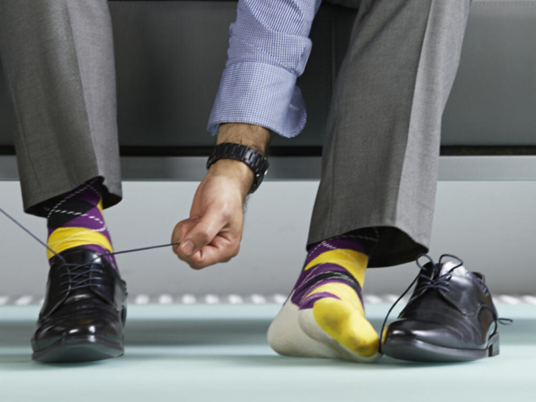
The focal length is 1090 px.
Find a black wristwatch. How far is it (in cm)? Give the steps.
Pixel: (243, 158)
Endpoints: (215, 146), (266, 171)
Apparent size = sqrt((266 - 215)^2 + (171 - 146)^2) = 57 px
Real size: about 6.8 cm
Depth = focal length * real size / apparent size = 1090 * 6.8 / 57 = 130.0 cm
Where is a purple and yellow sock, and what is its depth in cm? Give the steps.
Pixel: (329, 303)
Endpoints: (310, 355), (359, 230)
Apparent size = sqrt((359 - 310)^2 + (355 - 230)^2) = 134 px
Real size: about 14.9 cm
Depth = focal length * real size / apparent size = 1090 * 14.9 / 134 = 121.2 cm
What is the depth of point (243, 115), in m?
1.346
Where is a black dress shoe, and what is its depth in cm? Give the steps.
Pixel: (444, 315)
Endpoints: (387, 355), (487, 286)
Apparent size = sqrt((487 - 387)^2 + (355 - 286)^2) = 121 px
Real size: about 13.2 cm
Depth = focal length * real size / apparent size = 1090 * 13.2 / 121 = 118.9 cm
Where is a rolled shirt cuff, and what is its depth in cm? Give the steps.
Pixel: (258, 99)
Endpoints: (217, 93), (305, 106)
Apparent size = sqrt((305 - 217)^2 + (106 - 93)^2) = 89 px
Real size: about 11.1 cm
Depth = focal length * real size / apparent size = 1090 * 11.1 / 89 = 135.9 cm
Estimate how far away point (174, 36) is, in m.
1.546
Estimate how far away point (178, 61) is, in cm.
155.0
